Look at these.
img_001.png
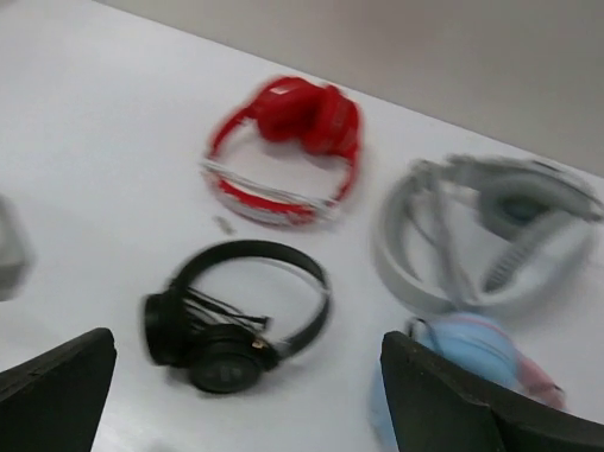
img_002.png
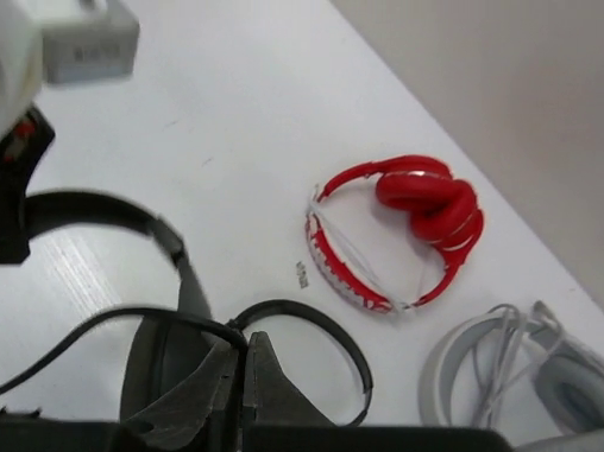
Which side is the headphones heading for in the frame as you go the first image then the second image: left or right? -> Right.
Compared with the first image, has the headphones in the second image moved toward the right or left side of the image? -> Right.
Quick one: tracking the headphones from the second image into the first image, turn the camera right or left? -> Left.
